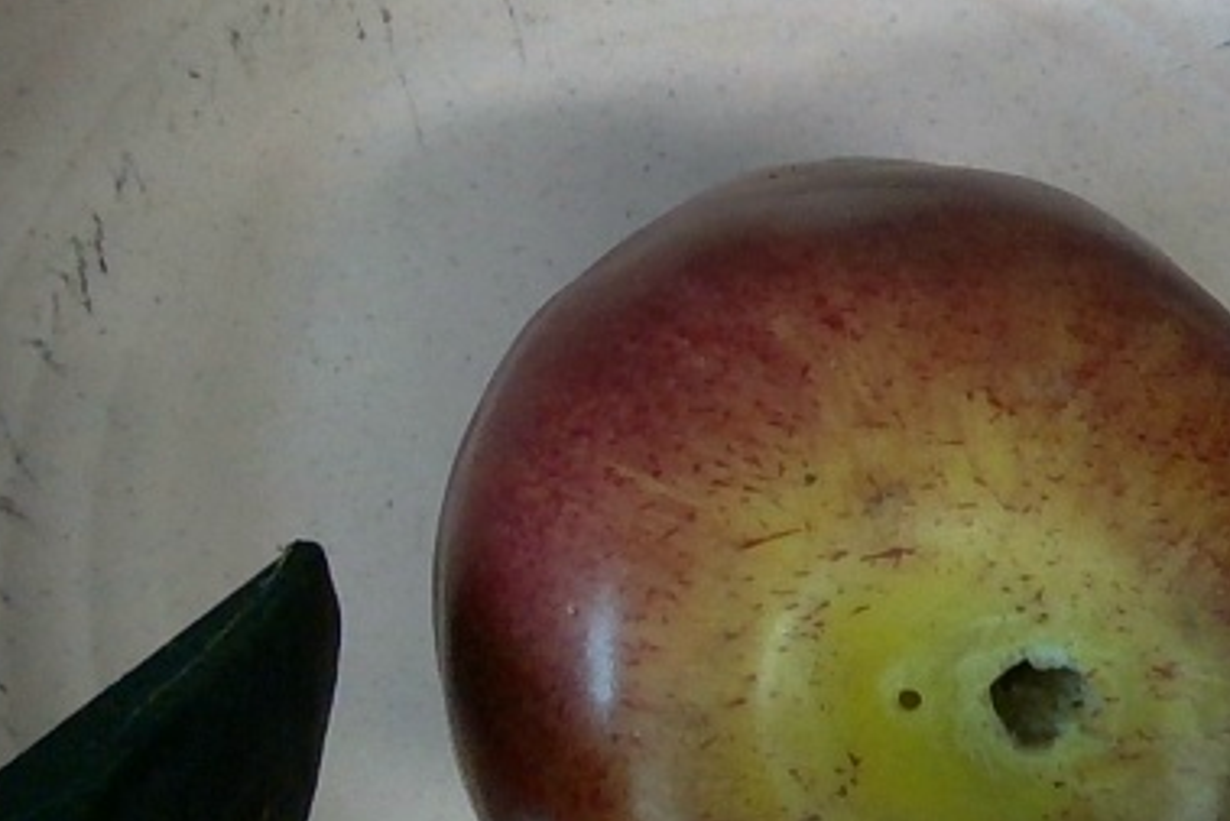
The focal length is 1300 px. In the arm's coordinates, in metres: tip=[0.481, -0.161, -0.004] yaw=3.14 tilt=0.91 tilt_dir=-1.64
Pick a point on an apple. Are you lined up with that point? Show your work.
Apple: at (907, 575)
Where the gripper would land if lowered vertically: (841, 598)
Error right in the picture ≈ 0.001 m
Error up in the picture ≈ -0.002 m
Picture right, in the arm's axes = (cos(yaw), sin(yaw)) = (cos(3.14), sin(3.14)) = (-1.000, 0.002)
Picture up, in the arm's axes = (-sin(yaw), cos(yaw)) = (-0.002, -1.000)
Move = error right × picture right + error up × picture up = 0.001 × (-1.000, 0.002) + (-0.002) × (-0.002, -1.000) = (-0.001, 0.002) m
Target = tip + move = (0.481, -0.161) + (-0.001, 0.002) = (0.480, -0.159) m
Length of the move = √((-0.001)² + 0.002²) = 0.002 m
Lined up (within 0.02 m)? 0.002 < 0.02, so yes
